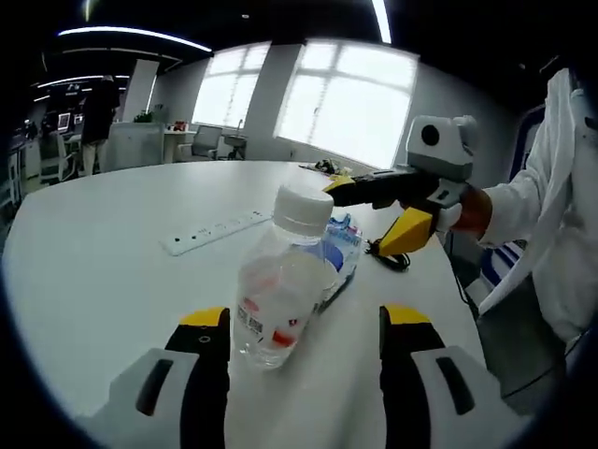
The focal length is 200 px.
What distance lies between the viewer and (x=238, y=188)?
25.06 inches

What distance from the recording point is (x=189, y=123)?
138.71 inches

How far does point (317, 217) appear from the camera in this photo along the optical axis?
0.102 m

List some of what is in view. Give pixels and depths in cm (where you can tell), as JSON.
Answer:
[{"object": "water bottle", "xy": [278, 286]}, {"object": "blue-and-white packet", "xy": [340, 251], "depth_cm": 39.4}, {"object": "white power strip", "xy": [217, 231], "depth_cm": 36.4}]

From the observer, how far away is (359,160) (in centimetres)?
234.4

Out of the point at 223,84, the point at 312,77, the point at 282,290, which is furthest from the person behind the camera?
the point at 223,84

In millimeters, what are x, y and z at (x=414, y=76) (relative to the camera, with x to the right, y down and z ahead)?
(1386, -1856, 1685)

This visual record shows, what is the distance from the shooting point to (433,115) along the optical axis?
1744 mm

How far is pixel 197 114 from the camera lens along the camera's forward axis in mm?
3363

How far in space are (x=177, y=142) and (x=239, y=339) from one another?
3446 mm

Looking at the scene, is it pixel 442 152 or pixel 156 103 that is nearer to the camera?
pixel 442 152

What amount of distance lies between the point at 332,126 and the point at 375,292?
248.2 centimetres

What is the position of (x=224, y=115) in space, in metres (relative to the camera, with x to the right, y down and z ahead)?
(-1.505, -2.009, 3.080)

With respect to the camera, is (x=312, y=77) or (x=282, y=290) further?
(x=312, y=77)

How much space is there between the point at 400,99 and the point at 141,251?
8.896 ft

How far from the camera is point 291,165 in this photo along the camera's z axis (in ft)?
4.768

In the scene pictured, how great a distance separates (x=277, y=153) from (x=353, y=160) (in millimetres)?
1097

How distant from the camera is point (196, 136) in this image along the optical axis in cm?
246.3
